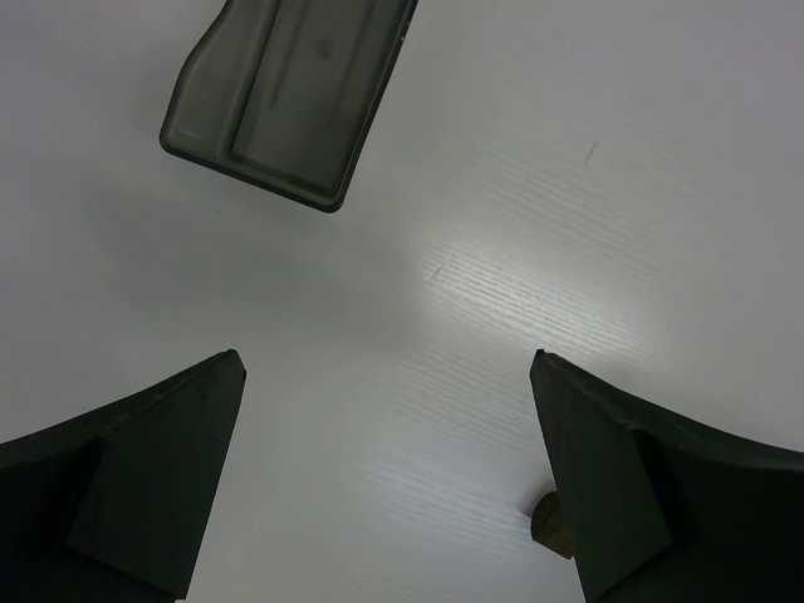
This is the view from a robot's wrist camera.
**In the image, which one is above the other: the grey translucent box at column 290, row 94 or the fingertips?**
In the image, the grey translucent box at column 290, row 94 is above the fingertips.

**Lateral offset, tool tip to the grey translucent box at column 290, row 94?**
Around 0.054 meters left.

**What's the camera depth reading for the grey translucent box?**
The grey translucent box sits about 0.263 meters away.

